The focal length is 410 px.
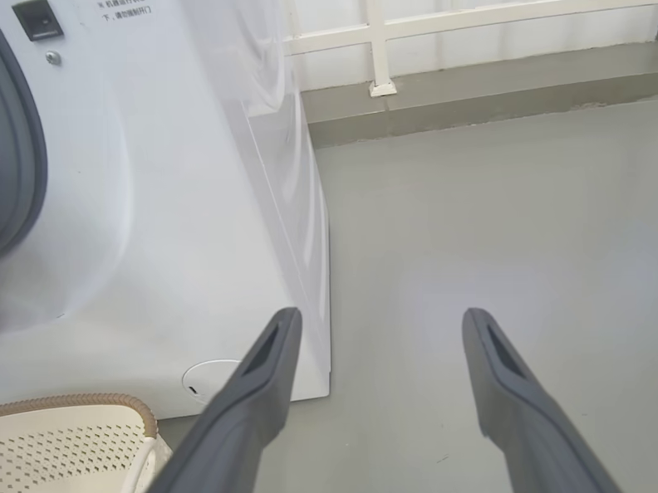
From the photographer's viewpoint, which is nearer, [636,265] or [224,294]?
[224,294]

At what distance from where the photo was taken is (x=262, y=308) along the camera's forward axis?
1.360 ft

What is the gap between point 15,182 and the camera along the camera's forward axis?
337 millimetres

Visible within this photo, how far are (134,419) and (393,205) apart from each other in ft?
1.90

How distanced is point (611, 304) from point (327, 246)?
459 mm

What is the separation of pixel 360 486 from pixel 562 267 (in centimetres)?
45.0

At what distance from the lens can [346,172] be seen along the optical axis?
3.155 ft

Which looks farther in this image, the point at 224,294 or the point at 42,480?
the point at 42,480

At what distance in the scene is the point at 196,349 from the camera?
455mm

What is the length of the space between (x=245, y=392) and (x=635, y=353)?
0.60 meters

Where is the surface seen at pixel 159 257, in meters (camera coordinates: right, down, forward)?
(-0.145, 0.010, 0.367)

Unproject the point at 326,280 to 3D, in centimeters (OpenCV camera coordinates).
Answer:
(0.0, 5.6, 65.1)

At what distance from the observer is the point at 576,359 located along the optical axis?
50.1cm

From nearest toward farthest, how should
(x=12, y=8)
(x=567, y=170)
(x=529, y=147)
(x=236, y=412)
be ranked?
1. (x=236, y=412)
2. (x=12, y=8)
3. (x=567, y=170)
4. (x=529, y=147)

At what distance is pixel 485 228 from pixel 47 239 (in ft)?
2.09

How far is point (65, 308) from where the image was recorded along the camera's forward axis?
1.366 ft

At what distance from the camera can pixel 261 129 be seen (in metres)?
0.38

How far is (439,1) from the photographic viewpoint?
3.170 ft

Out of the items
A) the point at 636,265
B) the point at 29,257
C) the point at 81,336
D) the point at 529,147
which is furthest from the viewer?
the point at 529,147

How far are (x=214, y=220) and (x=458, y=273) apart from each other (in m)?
0.44

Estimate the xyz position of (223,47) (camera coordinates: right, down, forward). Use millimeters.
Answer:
(-75, -144, 304)

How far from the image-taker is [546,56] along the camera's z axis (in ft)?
3.61

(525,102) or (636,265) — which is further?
(525,102)
